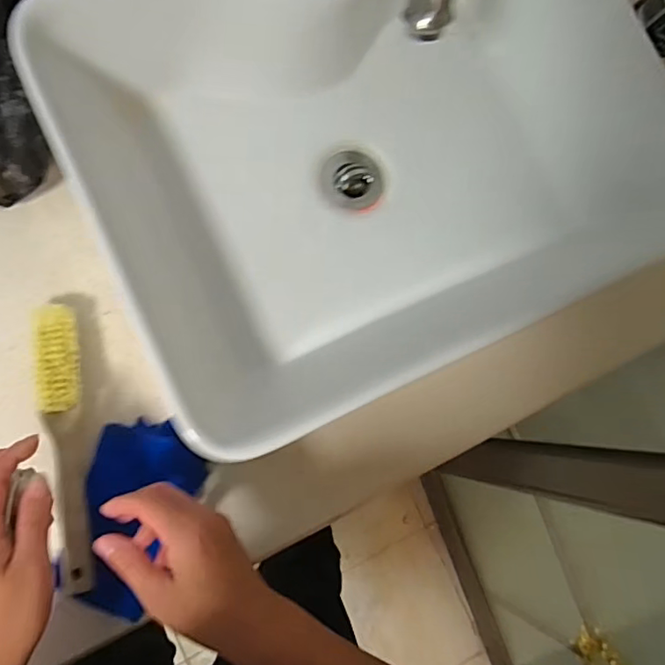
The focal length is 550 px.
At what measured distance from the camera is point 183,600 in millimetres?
328

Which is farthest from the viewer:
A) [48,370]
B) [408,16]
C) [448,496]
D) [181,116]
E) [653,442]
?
[448,496]

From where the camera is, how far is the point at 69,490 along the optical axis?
424 mm

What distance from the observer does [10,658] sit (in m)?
0.296

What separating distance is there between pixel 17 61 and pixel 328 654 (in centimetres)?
44.7

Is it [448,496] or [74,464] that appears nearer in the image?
[74,464]

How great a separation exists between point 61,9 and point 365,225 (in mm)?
304

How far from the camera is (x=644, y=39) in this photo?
0.488 meters

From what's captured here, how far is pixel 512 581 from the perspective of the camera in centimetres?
108.0

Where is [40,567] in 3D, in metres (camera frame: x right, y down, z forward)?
(-0.181, 0.145, 0.318)

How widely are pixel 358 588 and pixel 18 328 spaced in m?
1.041

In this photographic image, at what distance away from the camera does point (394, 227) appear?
0.530m

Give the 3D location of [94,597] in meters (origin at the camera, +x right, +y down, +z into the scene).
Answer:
(-0.194, 0.216, 0.424)

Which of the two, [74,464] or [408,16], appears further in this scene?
[74,464]

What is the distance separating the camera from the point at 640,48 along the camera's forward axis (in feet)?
1.612

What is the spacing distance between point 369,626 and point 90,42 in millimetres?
1269

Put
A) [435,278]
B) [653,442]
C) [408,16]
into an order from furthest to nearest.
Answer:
[653,442] > [435,278] > [408,16]

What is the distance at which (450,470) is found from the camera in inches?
47.52

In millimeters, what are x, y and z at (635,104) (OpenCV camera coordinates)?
(257, -196, 505)

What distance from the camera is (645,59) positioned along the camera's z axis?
1.613 feet

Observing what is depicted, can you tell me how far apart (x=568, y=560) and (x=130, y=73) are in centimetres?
93.7

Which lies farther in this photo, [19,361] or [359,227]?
[359,227]

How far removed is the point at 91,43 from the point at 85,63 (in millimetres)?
15
